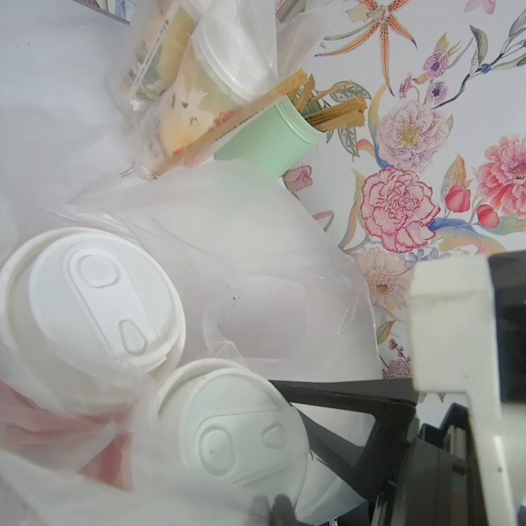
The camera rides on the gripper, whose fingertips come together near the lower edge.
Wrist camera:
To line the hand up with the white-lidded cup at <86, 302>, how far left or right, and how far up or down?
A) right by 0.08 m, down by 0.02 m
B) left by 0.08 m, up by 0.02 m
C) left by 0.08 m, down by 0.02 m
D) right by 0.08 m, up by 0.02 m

B) left by 0.08 m, up by 0.02 m

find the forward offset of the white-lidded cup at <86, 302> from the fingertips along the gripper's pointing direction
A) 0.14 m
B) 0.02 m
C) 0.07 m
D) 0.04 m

C) 0.07 m

